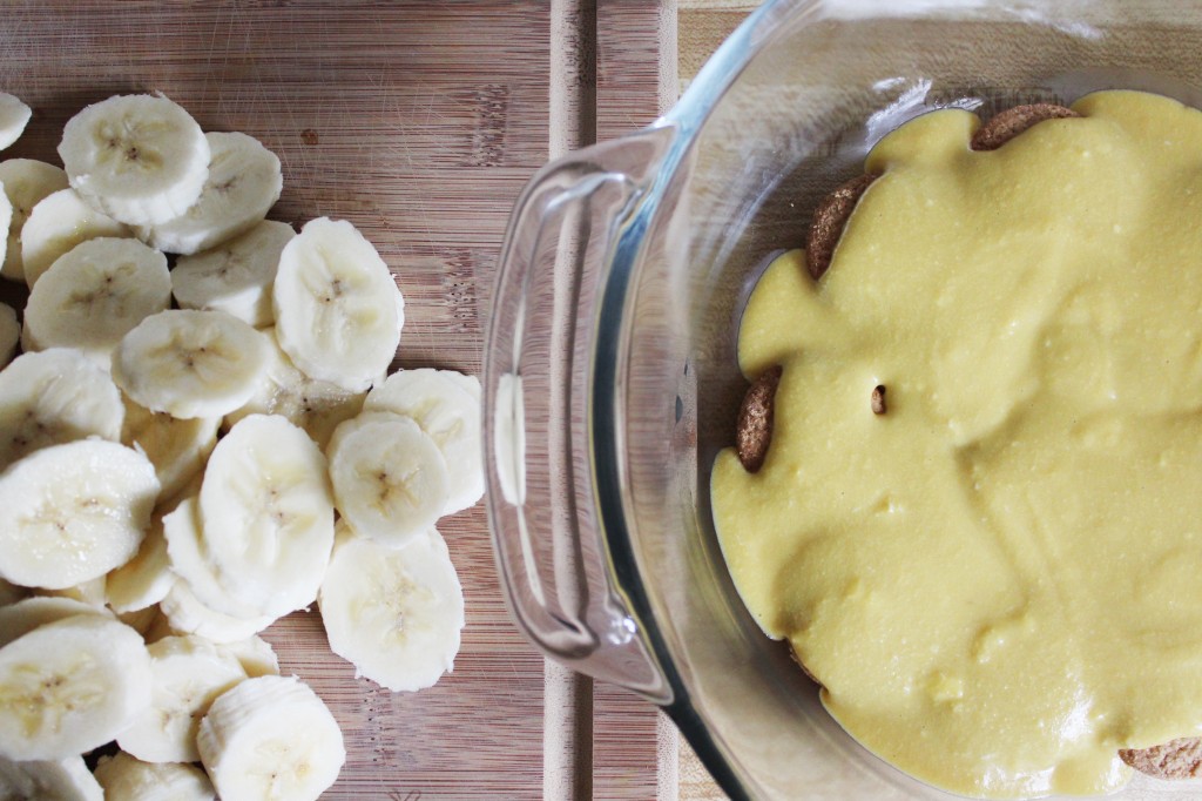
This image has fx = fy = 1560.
Tell me how long the round banana slice at (x=268, y=516) is, end to end. Tell me briefly.
Answer:
My estimate is 3.9 centimetres.
the round banana slice at (x=268, y=516), width
Tell me briefly.
Answer:
2.6 centimetres or so.
So how far away from us is the glass dish handle in this picture? Tell me briefly.
Answer:
30.0 centimetres from the camera.
